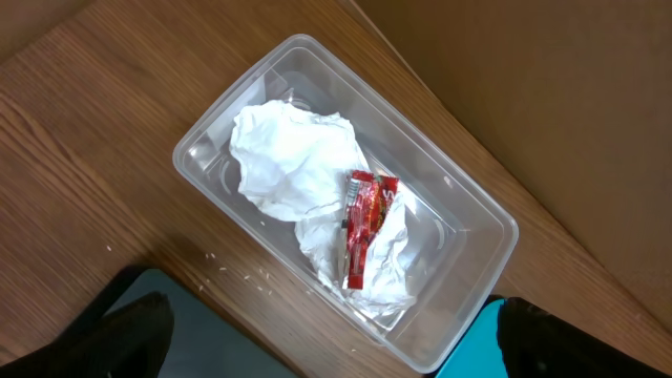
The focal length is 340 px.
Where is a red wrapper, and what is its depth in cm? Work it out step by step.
Location: (361, 227)
Edge pixels: (358, 289), (374, 175)
Size in pixels = sqrt((374 - 358)**2 + (289 - 175)**2) = 115 px
Physical size ~ 13.2 cm
Distance = focal length * physical size / size in pixels = 340 * 13.2 / 115 = 39.0 cm
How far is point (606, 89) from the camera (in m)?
0.32
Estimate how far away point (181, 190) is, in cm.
38.8
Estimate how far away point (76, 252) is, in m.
0.36
